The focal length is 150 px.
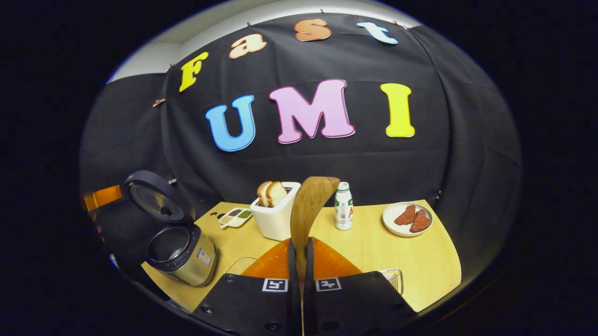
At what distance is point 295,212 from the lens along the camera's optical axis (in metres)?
0.109

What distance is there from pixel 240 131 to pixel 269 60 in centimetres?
47.4

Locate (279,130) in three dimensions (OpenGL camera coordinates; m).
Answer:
(-0.097, 0.226, -0.700)

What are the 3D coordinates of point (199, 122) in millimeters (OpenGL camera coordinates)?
(-584, 329, -698)

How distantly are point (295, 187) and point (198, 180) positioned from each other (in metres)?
0.685

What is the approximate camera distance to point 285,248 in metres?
0.111

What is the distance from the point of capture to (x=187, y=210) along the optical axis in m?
0.336

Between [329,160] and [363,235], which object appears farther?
[329,160]

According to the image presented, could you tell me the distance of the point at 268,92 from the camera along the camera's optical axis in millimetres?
642

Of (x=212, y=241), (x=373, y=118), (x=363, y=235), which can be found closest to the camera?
(x=363, y=235)

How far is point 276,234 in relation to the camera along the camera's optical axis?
46.6cm

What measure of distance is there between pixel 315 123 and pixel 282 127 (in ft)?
0.507

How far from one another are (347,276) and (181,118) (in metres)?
1.050

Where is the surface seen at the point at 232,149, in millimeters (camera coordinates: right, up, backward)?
(-374, 139, -774)

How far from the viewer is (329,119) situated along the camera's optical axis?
637 mm

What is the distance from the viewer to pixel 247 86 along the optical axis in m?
0.645

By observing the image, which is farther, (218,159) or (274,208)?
(218,159)

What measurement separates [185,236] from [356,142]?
2.541 ft

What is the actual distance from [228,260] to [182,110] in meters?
0.955

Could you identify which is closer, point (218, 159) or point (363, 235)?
point (363, 235)

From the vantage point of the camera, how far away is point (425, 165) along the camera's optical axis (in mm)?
611

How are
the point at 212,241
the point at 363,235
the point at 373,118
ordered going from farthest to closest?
1. the point at 373,118
2. the point at 212,241
3. the point at 363,235

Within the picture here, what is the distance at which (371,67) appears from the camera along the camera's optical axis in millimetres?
505
